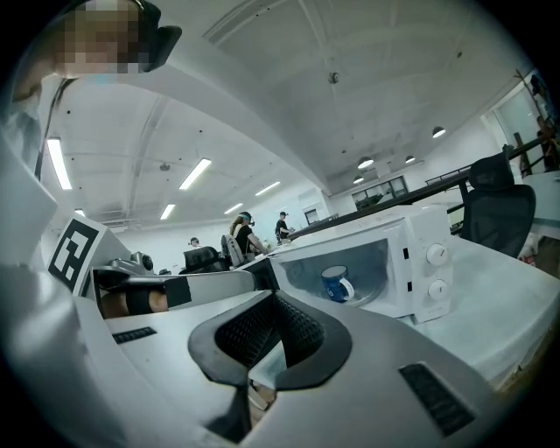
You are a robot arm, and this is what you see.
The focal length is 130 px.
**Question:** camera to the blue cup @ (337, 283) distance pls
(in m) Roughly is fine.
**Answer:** 0.3

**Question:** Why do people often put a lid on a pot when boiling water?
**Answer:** to trap heat so it boils faster

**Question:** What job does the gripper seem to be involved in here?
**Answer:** handling a mug at a microwave

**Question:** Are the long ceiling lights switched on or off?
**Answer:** switched on

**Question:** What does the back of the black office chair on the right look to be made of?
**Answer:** It looks like it is made of black mesh fabric on a plastic frame.

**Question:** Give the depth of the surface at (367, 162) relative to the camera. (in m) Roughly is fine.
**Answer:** 3.4

